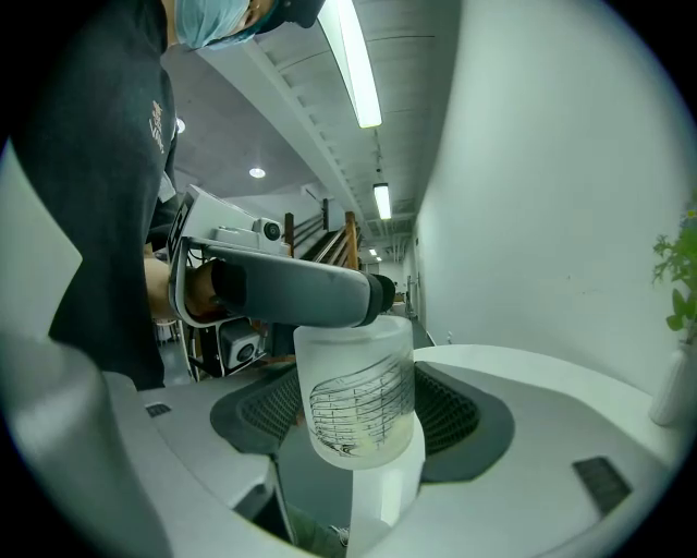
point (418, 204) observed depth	287 cm.
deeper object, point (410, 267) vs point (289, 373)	Point (410, 267).
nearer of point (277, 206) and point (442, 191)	Point (442, 191).
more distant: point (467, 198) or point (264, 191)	Point (264, 191).
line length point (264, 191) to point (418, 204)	342 cm.
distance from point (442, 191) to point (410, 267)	291 cm.
